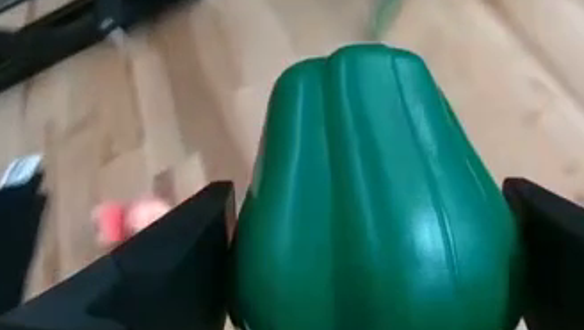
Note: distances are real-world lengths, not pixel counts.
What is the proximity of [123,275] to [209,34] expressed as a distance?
21.02 inches

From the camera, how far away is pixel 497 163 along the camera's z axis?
15.25 inches

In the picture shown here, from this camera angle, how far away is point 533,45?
42.8cm

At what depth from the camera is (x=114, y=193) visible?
19.86 inches

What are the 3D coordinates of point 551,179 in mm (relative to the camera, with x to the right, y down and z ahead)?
(167, 9, 367)

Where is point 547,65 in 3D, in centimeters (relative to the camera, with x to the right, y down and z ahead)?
(18.9, -7.4, 41.3)

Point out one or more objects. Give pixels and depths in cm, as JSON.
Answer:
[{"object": "green toy pepper", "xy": [374, 222], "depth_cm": 8.2}]

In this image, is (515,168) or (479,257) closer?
(479,257)

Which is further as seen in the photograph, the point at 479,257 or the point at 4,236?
the point at 4,236

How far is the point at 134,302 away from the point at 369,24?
1.535ft

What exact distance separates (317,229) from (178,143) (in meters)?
0.436

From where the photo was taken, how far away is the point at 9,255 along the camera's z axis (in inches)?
19.48

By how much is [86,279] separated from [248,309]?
26mm

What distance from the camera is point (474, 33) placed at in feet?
1.495

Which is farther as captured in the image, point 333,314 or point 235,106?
point 235,106

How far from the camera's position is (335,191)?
3.40 inches

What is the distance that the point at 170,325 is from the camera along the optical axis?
0.073 meters

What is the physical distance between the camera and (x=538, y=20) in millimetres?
439
